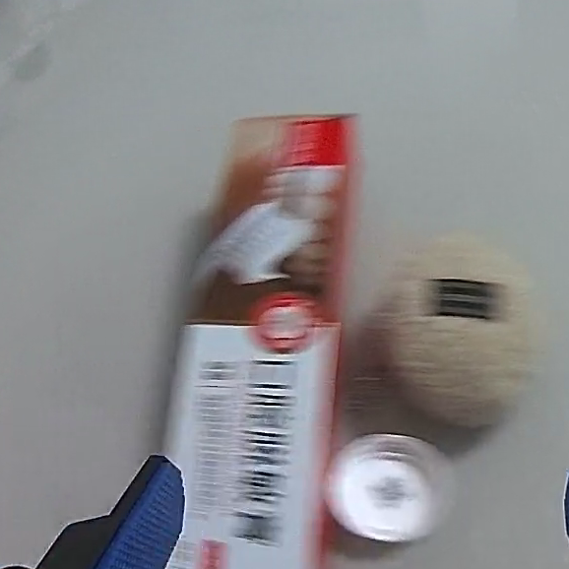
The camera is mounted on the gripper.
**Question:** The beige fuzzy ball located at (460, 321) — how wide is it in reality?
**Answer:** approx. 0.061 m

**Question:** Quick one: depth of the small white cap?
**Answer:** approx. 0.222 m

